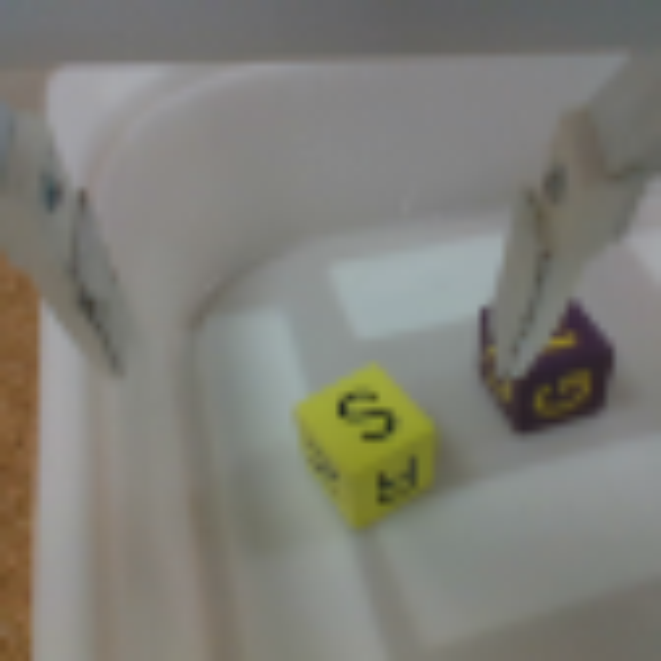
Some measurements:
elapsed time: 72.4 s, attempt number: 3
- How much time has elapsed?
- The elapsed time is 72.4 s.
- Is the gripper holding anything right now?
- No, its fingers are wide apart with nothing gripped between them, though the right finger is in front of the purple block and may be touching it.
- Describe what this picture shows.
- Two lettered blocks, one yellow and one purple, sit in a white plastic tray, with the two fingers of an open gripper reaching in from the sides.
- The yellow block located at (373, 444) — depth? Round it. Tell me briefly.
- Looks like 27 centimetres.
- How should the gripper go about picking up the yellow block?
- Center the open fingers over the block, lower them on opposite sides, and close gently.
